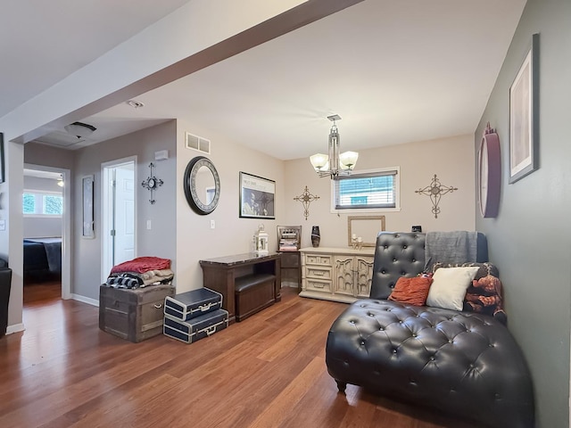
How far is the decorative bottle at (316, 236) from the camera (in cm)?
487.9
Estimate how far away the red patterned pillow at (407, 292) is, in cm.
232.8
